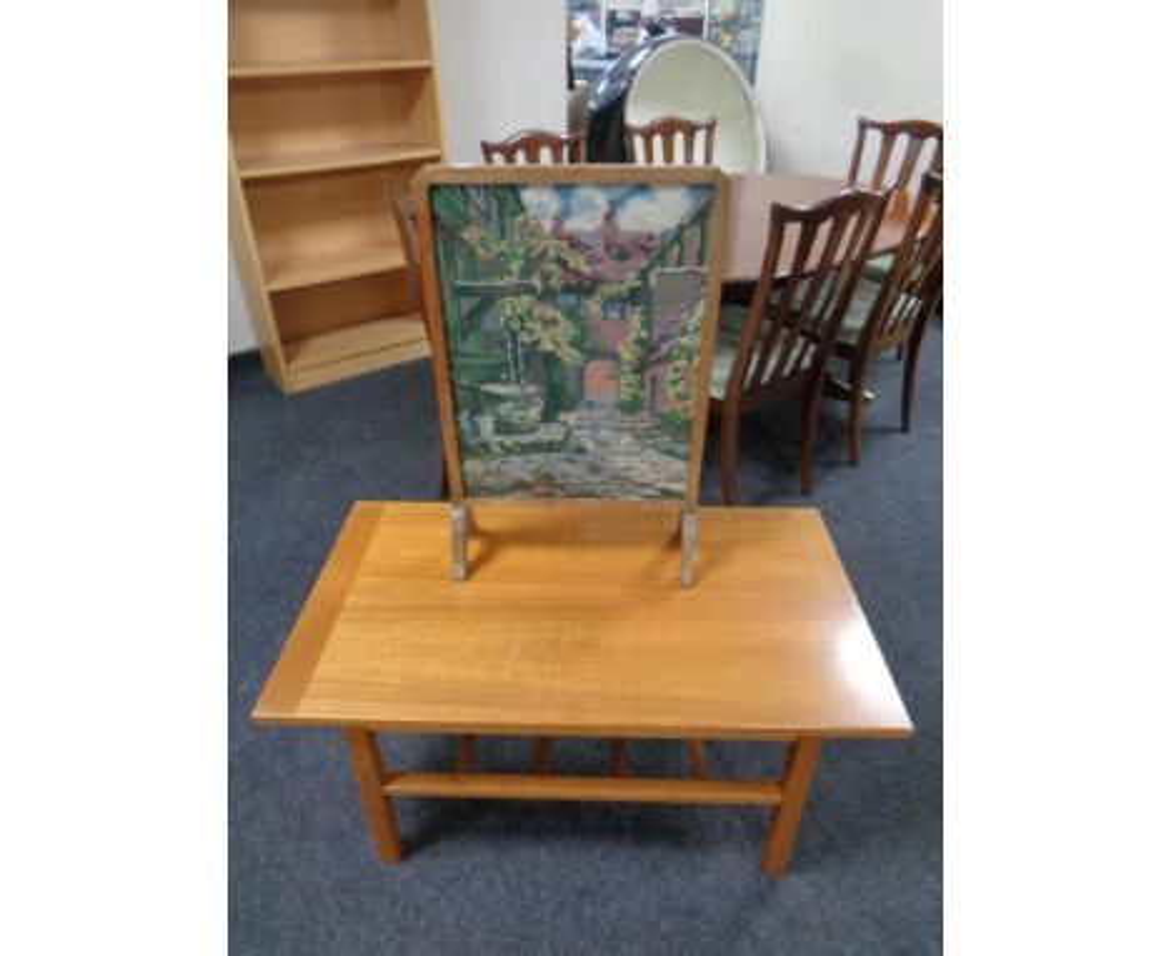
**Question:** The dining table at <756, 236> is how far from the camera?
**Answer:** Its depth is about 8.5ft.

**Question:** The teak coffee table at <584, 651> is how far from the camera?
**Answer:** Its depth is about 5.0ft.

**Question:** The wooden dining chair at <791, 321> is how far from the camera?
**Answer:** Its depth is about 8.6ft.

**Question:** The chair seat cushion at <734, 344> is how far from the camera?
**Answer:** Its depth is about 8.7ft.

